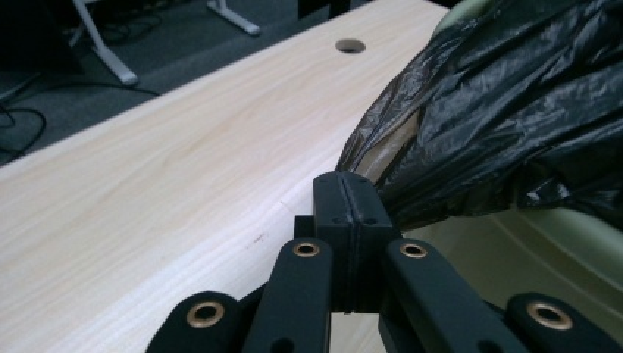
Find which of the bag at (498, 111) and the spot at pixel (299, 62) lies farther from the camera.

The spot at pixel (299, 62) is further.

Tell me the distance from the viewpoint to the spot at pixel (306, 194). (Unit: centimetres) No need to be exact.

The spot at pixel (306, 194) sits about 33 centimetres away.

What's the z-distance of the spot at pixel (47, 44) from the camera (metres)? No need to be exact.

Roughly 1.30 metres.

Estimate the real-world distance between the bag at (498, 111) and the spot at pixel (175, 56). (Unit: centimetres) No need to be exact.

My estimate is 190 centimetres.

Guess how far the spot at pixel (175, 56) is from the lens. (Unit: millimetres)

Estimated at 1704 millimetres.

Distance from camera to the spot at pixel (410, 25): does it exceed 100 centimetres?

no

